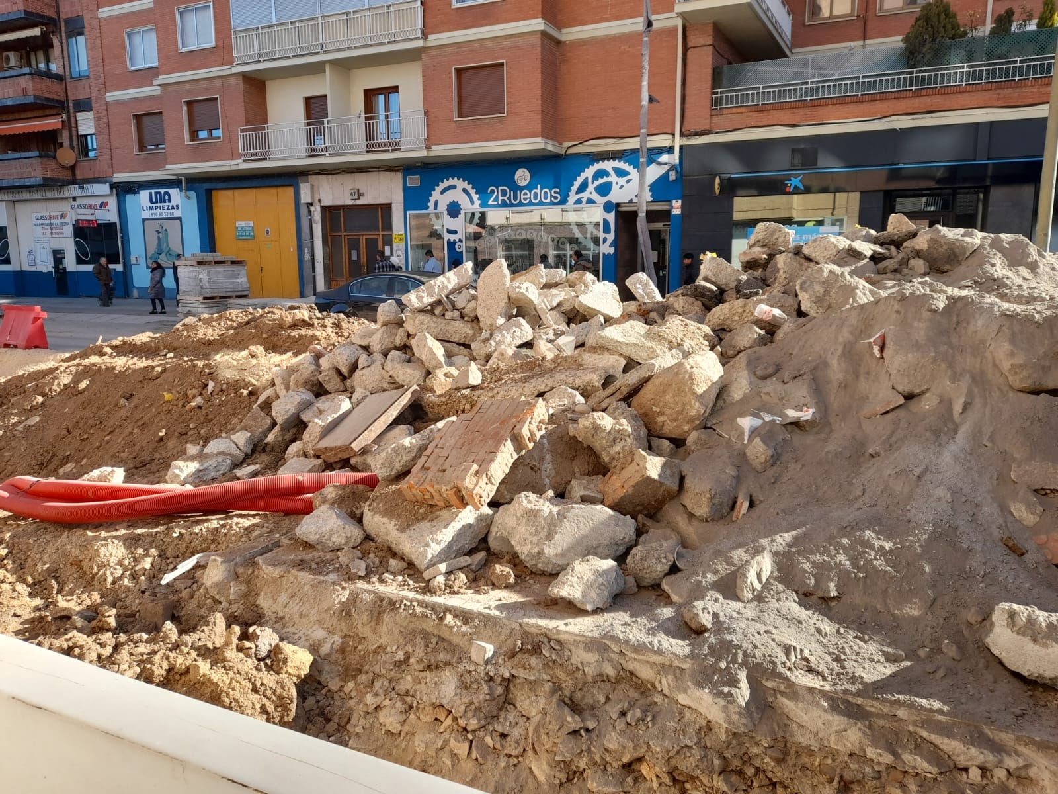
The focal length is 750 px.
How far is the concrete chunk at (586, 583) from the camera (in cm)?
352.1
